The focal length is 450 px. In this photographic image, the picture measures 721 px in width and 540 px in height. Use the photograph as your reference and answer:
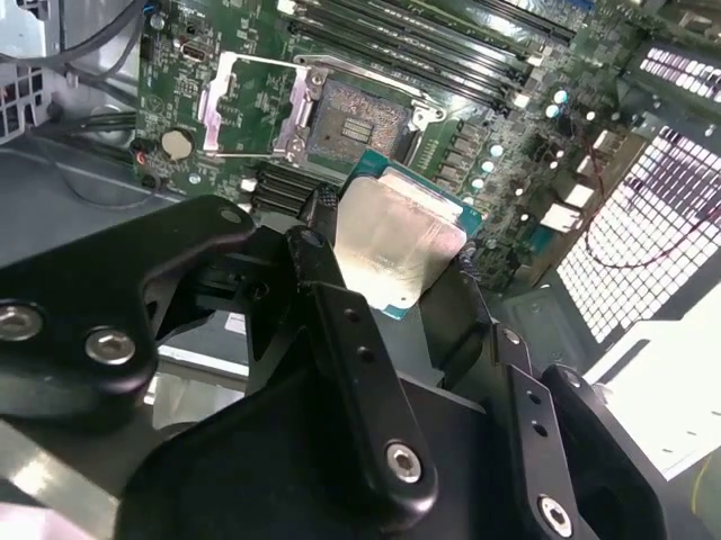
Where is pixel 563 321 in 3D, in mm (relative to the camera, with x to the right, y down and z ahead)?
(132, 34, 287)

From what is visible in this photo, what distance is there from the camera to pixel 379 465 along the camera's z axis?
5.9 centimetres

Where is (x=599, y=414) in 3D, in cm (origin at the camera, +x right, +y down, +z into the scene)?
(5.5, 3.3, 10.0)

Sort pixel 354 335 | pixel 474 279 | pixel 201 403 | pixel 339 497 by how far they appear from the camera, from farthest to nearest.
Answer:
pixel 201 403, pixel 474 279, pixel 354 335, pixel 339 497

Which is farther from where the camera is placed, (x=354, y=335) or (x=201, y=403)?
(x=201, y=403)

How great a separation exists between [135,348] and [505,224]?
315mm

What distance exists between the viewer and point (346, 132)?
298 millimetres

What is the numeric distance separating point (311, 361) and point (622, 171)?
0.27m

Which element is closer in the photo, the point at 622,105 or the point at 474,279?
the point at 474,279

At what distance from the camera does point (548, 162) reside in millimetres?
307

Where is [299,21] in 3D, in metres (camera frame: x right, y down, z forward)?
(-0.035, -0.145, 0.260)

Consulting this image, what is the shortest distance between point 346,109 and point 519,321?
0.598 feet

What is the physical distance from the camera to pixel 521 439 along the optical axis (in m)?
0.08

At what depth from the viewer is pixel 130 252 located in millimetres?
77

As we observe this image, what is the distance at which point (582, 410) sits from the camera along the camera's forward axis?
0.336 ft

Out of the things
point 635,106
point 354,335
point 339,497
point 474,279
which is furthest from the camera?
point 635,106

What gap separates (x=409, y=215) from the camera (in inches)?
5.47

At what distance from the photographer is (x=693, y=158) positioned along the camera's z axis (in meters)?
0.23

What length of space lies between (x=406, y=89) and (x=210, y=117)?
0.12m

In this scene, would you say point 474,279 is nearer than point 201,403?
Yes

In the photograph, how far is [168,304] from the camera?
0.09m

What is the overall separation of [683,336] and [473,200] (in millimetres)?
158

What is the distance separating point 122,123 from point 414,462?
32.9 cm
